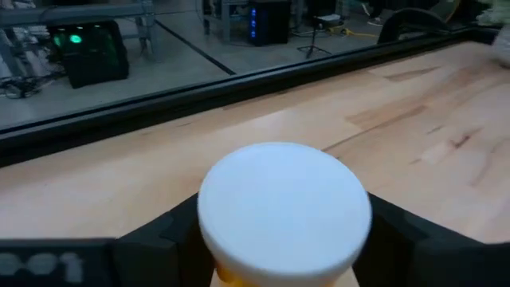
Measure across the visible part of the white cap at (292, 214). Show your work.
Real size ≈ 4.3 cm
Endpoints: (198, 214), (370, 214)
Size in the image = 370 - 198 = 172 px
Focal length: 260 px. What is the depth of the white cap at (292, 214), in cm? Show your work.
Distance from the camera = focal length · real size / size in the image = 260 · 4.3 / 172 = 6.5 cm
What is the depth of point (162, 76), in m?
2.148
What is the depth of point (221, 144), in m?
0.196
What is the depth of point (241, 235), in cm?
5.8
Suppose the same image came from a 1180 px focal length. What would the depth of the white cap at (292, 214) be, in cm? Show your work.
Distance from the camera = focal length · real size / size in the image = 1180 · 4.3 / 172 = 29.5 cm
